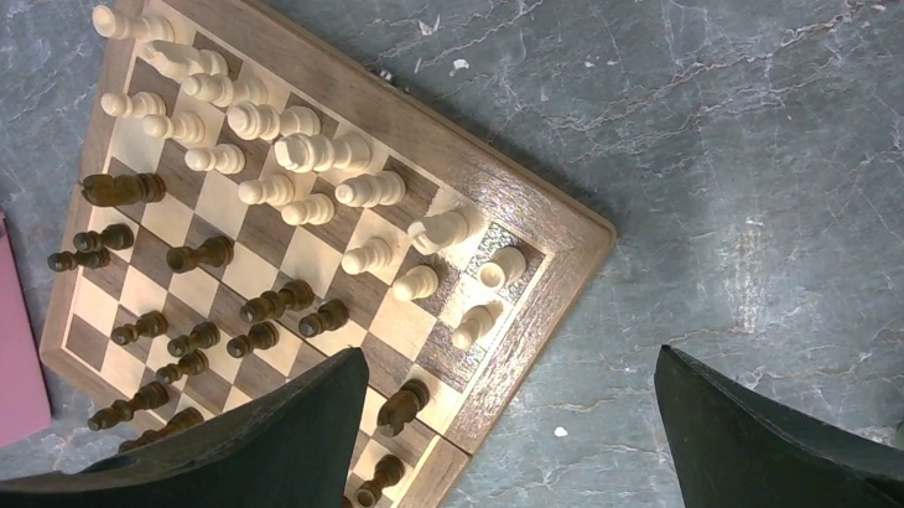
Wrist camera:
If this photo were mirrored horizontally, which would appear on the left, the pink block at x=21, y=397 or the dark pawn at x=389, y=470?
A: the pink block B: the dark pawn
B
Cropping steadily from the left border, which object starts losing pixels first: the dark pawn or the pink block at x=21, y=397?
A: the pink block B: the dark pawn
A
